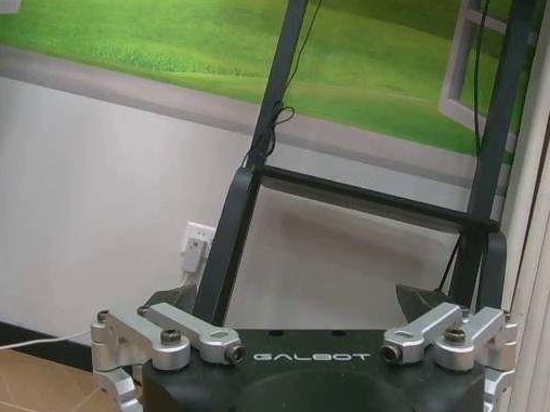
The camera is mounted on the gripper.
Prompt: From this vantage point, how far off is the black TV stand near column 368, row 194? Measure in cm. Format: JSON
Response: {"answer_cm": 77.1}

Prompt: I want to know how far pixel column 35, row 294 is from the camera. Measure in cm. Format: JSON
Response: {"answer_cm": 109.2}

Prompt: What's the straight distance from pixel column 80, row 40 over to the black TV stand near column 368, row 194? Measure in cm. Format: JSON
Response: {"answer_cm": 88.0}

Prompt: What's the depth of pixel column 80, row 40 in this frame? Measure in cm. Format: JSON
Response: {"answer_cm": 111.9}

